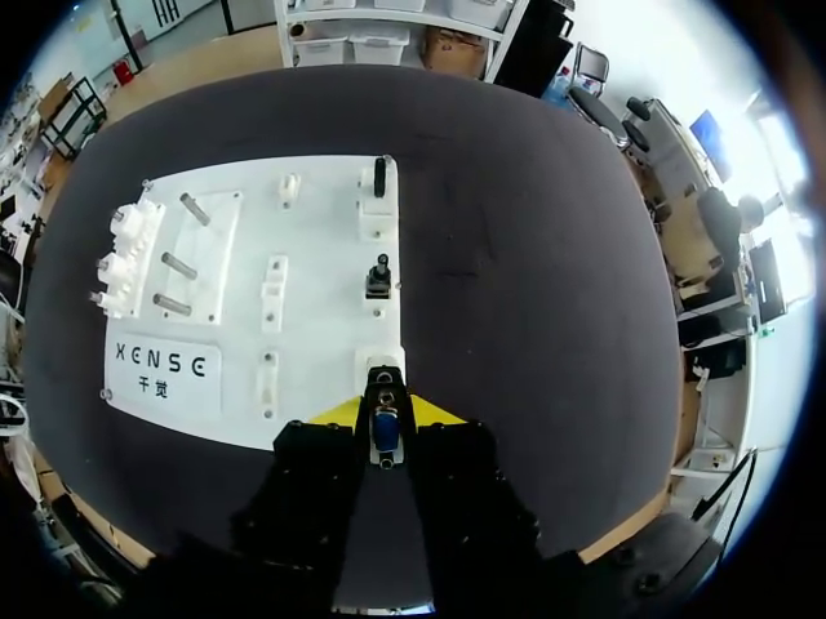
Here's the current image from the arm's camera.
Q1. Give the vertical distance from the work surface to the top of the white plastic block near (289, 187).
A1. 20mm

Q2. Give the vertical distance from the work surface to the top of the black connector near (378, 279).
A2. 44mm

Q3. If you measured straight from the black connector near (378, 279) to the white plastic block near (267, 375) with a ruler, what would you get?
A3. 106mm

